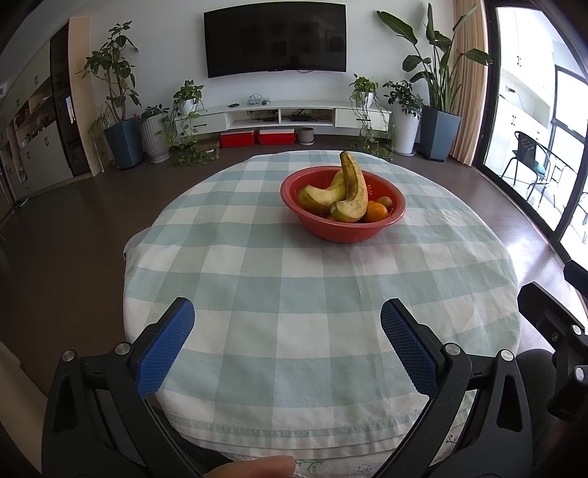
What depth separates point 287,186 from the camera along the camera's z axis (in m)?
0.35

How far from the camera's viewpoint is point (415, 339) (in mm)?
74

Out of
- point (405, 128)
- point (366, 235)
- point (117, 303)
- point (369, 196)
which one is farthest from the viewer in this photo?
point (405, 128)

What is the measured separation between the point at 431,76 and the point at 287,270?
2367mm

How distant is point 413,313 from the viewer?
9.04 inches

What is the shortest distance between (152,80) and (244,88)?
1026mm

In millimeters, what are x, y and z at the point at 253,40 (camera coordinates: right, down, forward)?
(-305, -1804, 1518)

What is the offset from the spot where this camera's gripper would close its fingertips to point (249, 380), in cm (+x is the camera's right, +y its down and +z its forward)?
(-3.5, 10.1, 5.0)

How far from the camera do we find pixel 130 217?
1.31 meters

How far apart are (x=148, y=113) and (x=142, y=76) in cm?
55.0

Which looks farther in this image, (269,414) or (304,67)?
(304,67)

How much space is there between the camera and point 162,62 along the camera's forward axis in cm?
155.2

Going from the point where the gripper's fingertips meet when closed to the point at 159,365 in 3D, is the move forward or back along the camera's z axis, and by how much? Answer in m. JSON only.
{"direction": "back", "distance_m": 0.062}

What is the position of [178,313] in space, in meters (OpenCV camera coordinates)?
(-0.051, 0.037, 0.094)

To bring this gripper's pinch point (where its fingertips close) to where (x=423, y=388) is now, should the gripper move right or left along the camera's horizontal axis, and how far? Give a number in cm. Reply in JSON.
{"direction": "right", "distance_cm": 5.2}

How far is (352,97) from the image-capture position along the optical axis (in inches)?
65.80

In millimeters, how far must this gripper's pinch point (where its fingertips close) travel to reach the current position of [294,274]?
158

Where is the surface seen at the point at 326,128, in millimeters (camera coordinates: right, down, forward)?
(403, -1087, 2113)

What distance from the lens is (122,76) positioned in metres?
1.40

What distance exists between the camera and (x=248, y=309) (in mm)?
246

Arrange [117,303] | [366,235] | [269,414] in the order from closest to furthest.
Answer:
[269,414]
[366,235]
[117,303]

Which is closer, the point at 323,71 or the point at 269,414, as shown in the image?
the point at 269,414

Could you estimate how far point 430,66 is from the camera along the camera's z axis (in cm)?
136.8

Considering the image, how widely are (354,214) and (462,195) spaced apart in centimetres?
175.6

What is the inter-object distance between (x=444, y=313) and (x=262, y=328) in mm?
223

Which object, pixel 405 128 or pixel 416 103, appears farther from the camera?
pixel 405 128

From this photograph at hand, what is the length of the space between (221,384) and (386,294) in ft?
0.69
